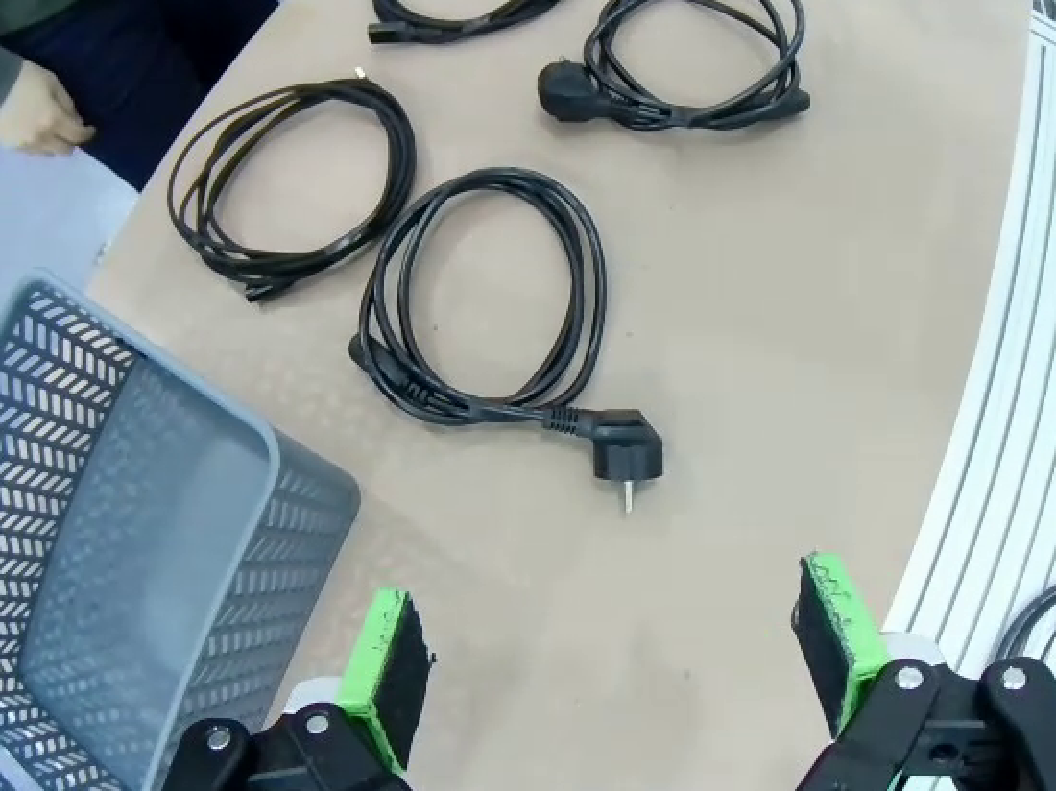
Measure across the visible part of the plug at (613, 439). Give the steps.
Physical size ≈ 3.5 cm
Edge pixels: (593, 459), (641, 413)
Apparent size = √((641 - 593)² + (459 - 413)²) = 66 px
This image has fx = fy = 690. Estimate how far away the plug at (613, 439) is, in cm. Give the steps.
Depth = focal length · physical size / apparent size = 690 · 3.5 / 66 = 36.6 cm
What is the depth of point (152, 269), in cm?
42.6
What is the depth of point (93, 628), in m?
0.354
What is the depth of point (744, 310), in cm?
41.3
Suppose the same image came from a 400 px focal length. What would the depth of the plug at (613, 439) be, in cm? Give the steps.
Depth = focal length · physical size / apparent size = 400 · 3.5 / 66 = 21.2 cm
